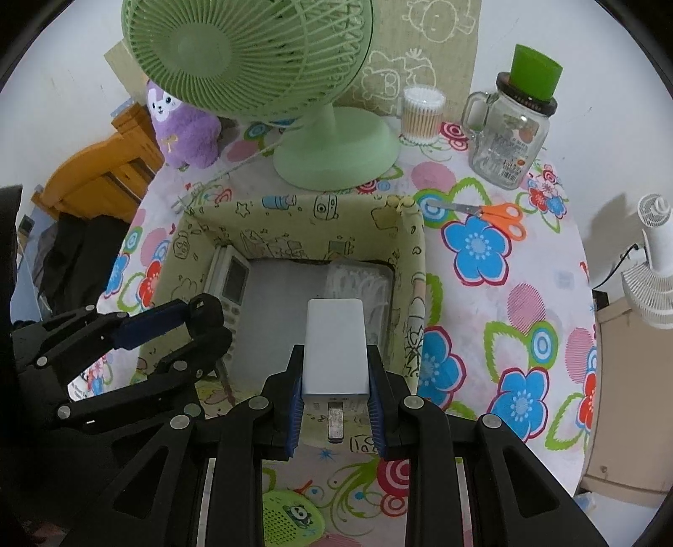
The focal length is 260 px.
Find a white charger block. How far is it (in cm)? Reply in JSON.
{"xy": [335, 349], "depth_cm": 10.0}
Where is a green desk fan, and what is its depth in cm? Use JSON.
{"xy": [295, 84], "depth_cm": 13.7}
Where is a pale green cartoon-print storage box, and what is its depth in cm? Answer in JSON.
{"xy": [303, 219], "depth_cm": 18.5}
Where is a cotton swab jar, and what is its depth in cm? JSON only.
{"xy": [422, 115], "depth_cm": 25.9}
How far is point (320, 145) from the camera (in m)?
0.293
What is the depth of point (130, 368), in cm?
25.3
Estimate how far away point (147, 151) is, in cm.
37.3
